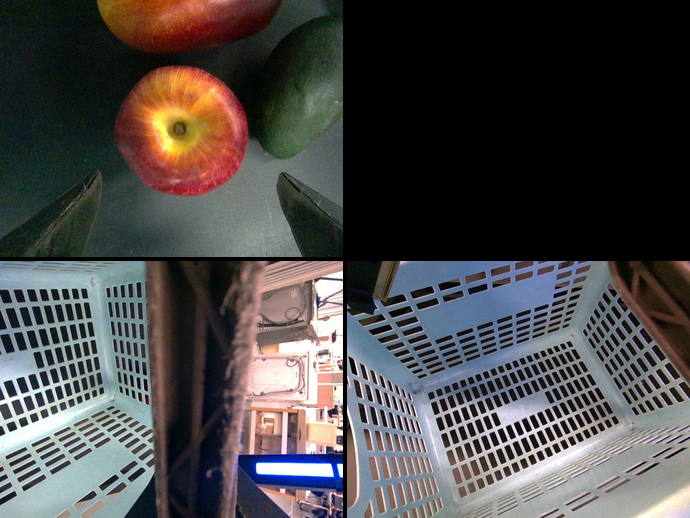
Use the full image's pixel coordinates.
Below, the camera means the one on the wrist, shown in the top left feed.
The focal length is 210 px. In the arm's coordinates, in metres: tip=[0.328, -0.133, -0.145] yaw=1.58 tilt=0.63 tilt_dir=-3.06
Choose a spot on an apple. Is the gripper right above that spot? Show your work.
Apple: pixel (182, 129)
Where the gripper would land: (187, 177)
Offset right in the picture ≈ -0.003 m
Offset up in the picture ≈ 0.024 m
Picture right, in the arm's axes = (cos(yaw), sin(yaw)) = (cos(1.58), sin(1.58)) = (-0.009, 1.000)
Picture up, in the arm's axes = (-sin(yaw), cos(yaw)) = (-1.000, -0.009)
Move = offset right * picture right + offset up * picture up = -0.003 * (-0.009, 1.000) + 0.024 * (-1.000, -0.009) = (-0.024, -0.003) m
Goal = tip + move = (0.328, -0.133) + (-0.024, -0.003) = (0.304, -0.136) m
Length of the move = sqrt((-0.024)^2 + (-0.003)^2) = 0.024 m
Lined up (within 0.02 m)? 0.024 >= 0.02, so no
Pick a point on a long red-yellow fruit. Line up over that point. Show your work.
Long red-yellow fruit: pixel (187, 22)
Where the gripper would land: (187, 177)
Offset right in the picture ≈ -0.001 m
Offset up in the picture ≈ 0.079 m
Picture right, in the arm's axes = (cos(yaw), sin(yaw)) = (cos(1.58), sin(1.58)) = (-0.009, 1.000)
Picture up, in the arm's axes = (-sin(yaw), cos(yaw)) = (-1.000, -0.009)
Move = offset right * picture right + offset up * picture up = -0.001 * (-0.009, 1.000) + 0.079 * (-1.000, -0.009) = (-0.079, -0.002) m
Goal = tip + move = (0.328, -0.133) + (-0.079, -0.002) = (0.249, -0.135) m
Length of the move = sqrt((-0.079)^2 + (-0.002)^2) = 0.079 m
Lined up already (within 0.02 m)? 0.079 >= 0.02, so no
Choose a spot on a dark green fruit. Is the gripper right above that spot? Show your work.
Dark green fruit: pixel (303, 91)
Where the gripper would land: (187, 177)
Offset right in the picture ≈ 0.065 m
Offset up in the picture ≈ 0.048 m
Picture right, in the arm's axes = (cos(yaw), sin(yaw)) = (cos(1.58), sin(1.58)) = (-0.009, 1.000)
Picture up, in the arm's axes = (-sin(yaw), cos(yaw)) = (-1.000, -0.009)
Move = offset right * picture right + offset up * picture up = 0.065 * (-0.009, 1.000) + 0.048 * (-1.000, -0.009) = (-0.049, 0.065) m
Goal = tip + move = (0.328, -0.133) + (-0.049, 0.065) = (0.279, -0.068) m
Length of the move = sqrt((-0.049)^2 + 0.065^2) = 0.081 m
Lined up (within 0.02 m)? 0.081 >= 0.02, so no
